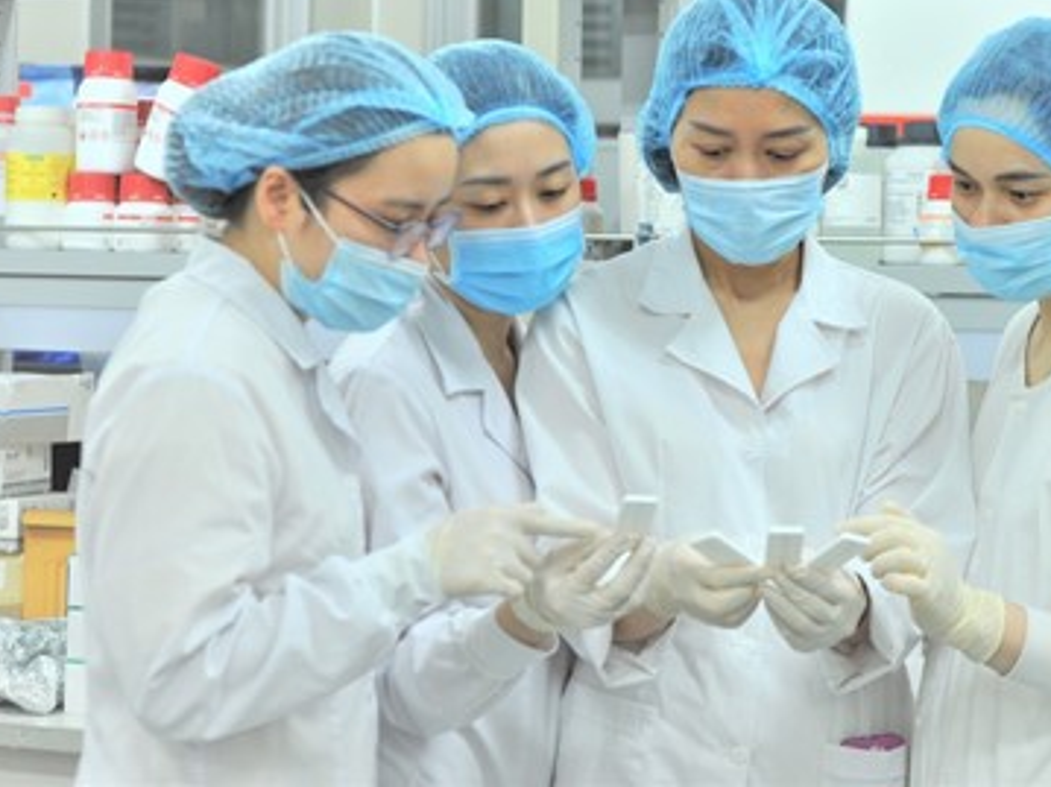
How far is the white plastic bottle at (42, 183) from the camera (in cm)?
327.9
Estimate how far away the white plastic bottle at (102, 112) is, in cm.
323.6
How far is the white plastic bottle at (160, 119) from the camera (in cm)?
317.2
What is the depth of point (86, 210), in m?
3.230
